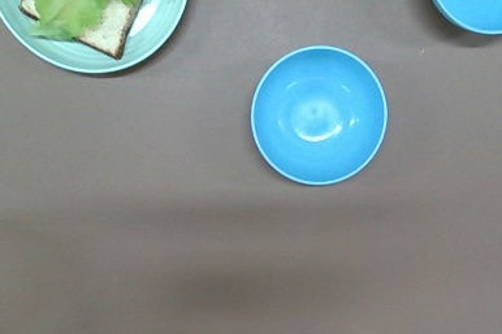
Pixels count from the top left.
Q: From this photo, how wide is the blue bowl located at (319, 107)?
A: Around 13.7 cm
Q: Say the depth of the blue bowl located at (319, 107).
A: Around 53.4 cm
